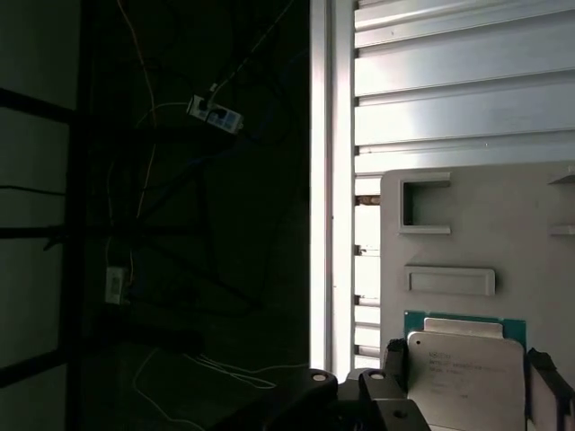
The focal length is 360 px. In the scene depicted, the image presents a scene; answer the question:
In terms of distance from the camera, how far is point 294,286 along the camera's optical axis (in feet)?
3.466

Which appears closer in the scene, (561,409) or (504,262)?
(561,409)

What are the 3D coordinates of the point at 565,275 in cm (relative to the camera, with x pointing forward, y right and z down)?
(17.3, 13.8, 2.6)

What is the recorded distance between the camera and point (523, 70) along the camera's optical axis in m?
0.198

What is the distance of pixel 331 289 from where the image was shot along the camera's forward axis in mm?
234

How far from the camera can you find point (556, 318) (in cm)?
17.5

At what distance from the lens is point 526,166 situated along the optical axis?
179mm

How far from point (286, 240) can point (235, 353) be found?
418mm

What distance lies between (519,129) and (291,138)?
880mm

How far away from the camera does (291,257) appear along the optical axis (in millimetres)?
1057

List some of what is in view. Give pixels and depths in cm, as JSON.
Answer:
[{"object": "cpu", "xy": [463, 382], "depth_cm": 11.8}, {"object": "grey fixture plate", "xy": [467, 233], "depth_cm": 18.9}]

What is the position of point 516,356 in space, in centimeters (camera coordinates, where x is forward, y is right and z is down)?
(11.2, 7.3, 4.3)

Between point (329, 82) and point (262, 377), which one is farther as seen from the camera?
point (262, 377)

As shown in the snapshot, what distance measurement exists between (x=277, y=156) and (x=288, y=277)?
0.365 meters

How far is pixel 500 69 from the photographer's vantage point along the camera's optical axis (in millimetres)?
202

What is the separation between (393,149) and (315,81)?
0.228 ft

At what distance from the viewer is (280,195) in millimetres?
1067

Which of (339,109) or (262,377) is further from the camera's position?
(262,377)
